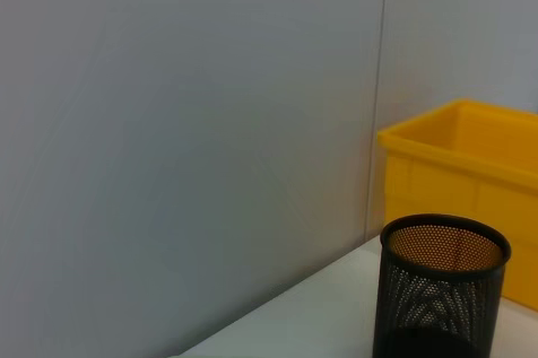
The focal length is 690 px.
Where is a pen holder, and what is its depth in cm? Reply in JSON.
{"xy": [440, 306], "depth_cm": 43.7}
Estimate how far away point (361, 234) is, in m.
0.674
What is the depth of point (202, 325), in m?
0.536
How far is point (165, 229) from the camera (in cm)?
47.5
